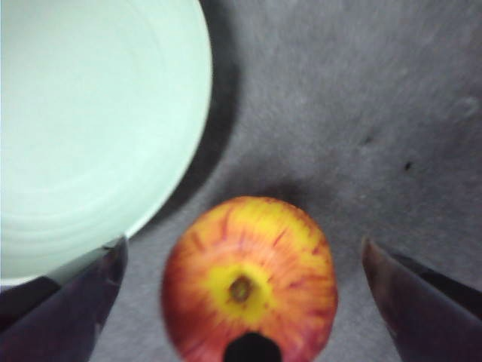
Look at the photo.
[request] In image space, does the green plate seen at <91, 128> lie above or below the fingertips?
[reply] above
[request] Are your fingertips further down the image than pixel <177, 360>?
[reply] no
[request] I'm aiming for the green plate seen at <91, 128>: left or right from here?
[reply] left
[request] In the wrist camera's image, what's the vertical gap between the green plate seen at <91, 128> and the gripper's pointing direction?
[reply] up: 3.1cm
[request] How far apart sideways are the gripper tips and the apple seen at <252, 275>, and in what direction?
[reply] right: 0.2cm
